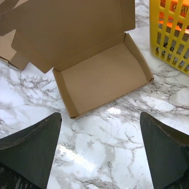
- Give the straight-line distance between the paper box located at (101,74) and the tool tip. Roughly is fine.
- 10 inches
